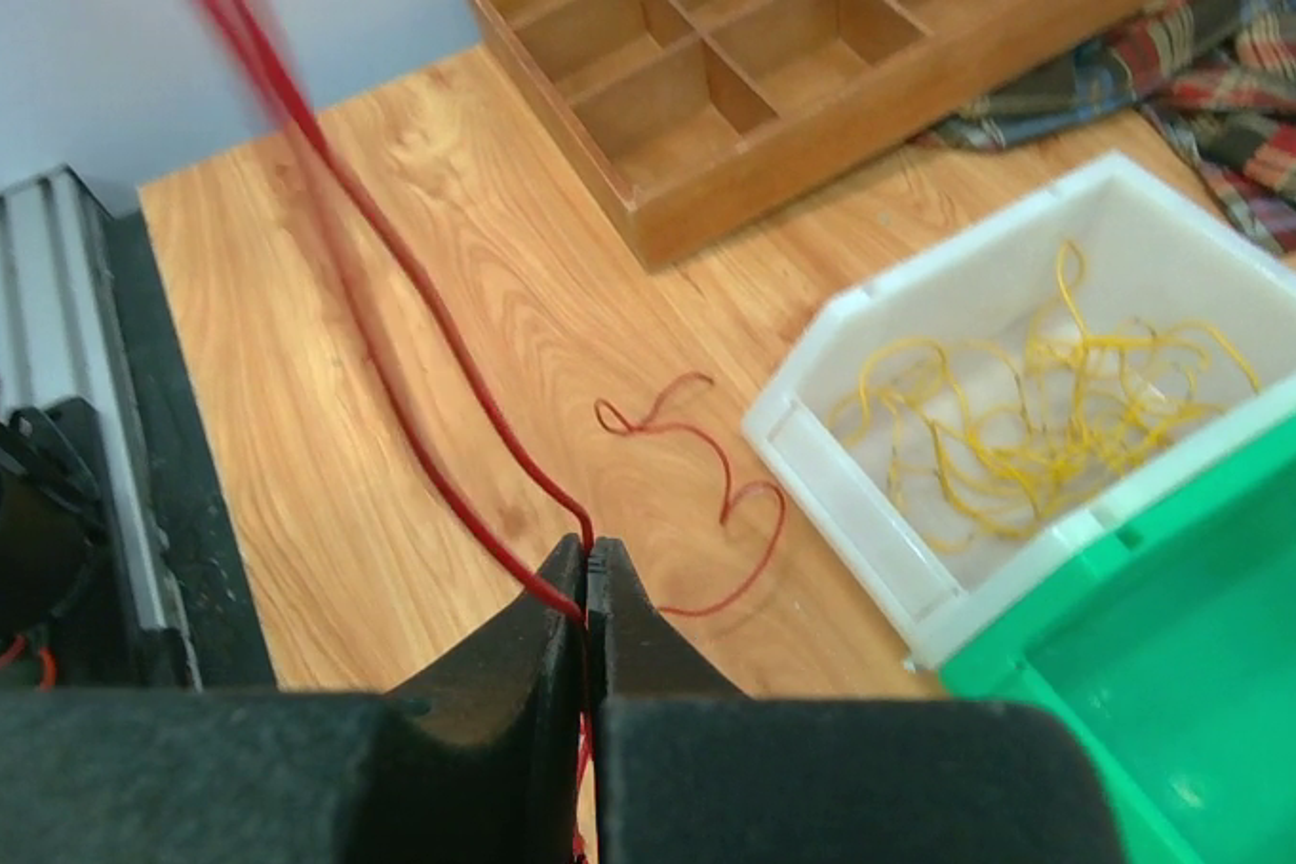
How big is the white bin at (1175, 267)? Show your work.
Actual span ≈ 18.5 cm
Edge pixels: (819, 528), (1240, 236)
Apparent span = √((1240 − 819)² + (528 − 236)²) = 512 px
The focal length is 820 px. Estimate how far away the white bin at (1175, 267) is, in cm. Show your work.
Depth = focal length × actual span / apparent span = 820 × 18.5 / 512 = 29.6 cm
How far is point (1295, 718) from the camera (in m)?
0.282
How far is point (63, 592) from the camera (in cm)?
34.2
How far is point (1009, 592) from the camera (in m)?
0.257
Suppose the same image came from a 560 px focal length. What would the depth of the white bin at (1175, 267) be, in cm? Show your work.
Depth = focal length × actual span / apparent span = 560 × 18.5 / 512 = 20.2 cm
